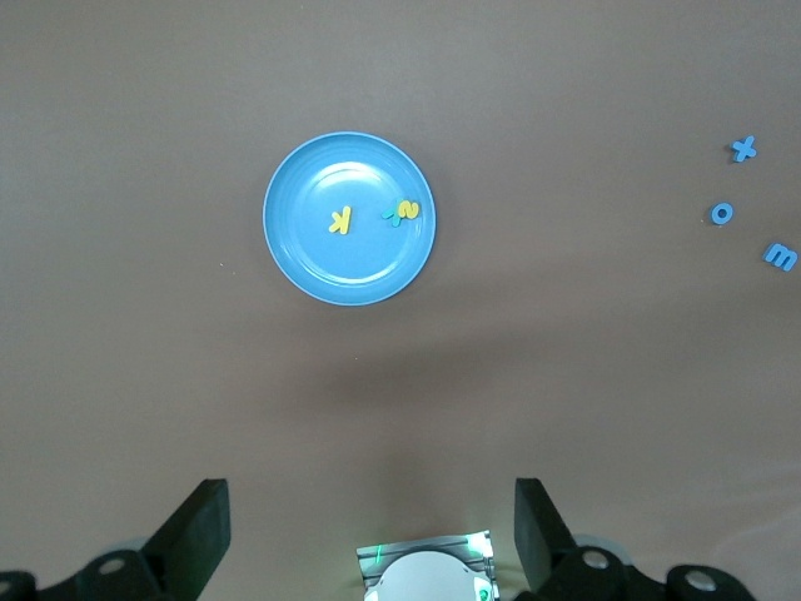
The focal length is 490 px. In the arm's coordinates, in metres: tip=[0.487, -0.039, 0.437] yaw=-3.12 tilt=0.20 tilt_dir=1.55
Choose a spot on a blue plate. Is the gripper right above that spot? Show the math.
Blue plate: pixel (314, 263)
Spot straight below the gripper: (398, 253)
Gap right in the picture ≈ -0.101 m
Gap up in the picture ≈ -0.011 m
Picture right, in the arm's axes = (cos(yaw), sin(yaw)) = (cos(-3.12), sin(-3.12)) = (-1.000, -0.022)
Picture up, in the arm's axes = (-sin(yaw), cos(yaw)) = (0.022, -1.000)
Move = gap right × picture right + gap up × picture up = -0.101 × (-1.000, -0.022) + (-0.011) × (0.022, -1.000) = (0.101, 0.013) m
New position = tip + move = (0.487, -0.039) + (0.101, 0.013) = (0.588, -0.026) m
Length of the move = √(0.101² + 0.013²) = 0.102 m
Lined up (within 0.02 m)? 0.102 ≥ 0.02, so no
